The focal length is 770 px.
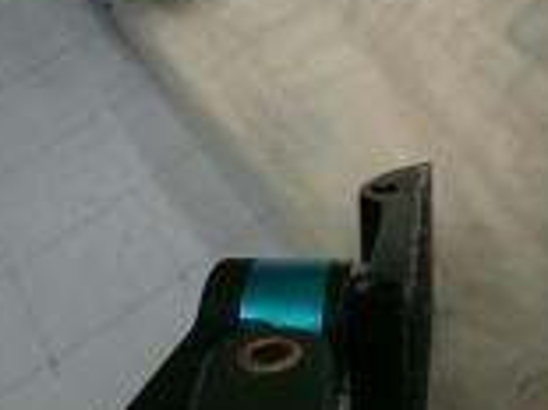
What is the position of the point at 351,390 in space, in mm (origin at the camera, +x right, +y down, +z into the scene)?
(7, 17, 72)

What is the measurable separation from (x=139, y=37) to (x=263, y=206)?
52mm

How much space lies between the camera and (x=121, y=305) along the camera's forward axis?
13.3cm

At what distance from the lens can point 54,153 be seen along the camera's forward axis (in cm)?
15.3

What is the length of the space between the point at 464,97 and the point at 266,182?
3.3cm

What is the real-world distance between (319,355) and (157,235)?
74 mm

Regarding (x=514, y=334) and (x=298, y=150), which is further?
(x=298, y=150)

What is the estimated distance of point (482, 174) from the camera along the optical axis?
0.346 ft

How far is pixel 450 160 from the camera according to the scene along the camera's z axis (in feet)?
0.36

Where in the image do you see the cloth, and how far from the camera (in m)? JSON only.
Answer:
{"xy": [489, 8], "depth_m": 0.125}

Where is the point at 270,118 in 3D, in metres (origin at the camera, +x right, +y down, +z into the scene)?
(0.000, -0.014, 0.126)

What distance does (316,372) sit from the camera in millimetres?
65

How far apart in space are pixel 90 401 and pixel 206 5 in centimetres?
7.2

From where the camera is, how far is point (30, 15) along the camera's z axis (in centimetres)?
17.3

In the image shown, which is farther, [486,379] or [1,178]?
[1,178]

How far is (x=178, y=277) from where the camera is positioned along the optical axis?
132mm

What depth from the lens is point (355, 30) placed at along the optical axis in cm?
13.3

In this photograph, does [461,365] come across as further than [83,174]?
No
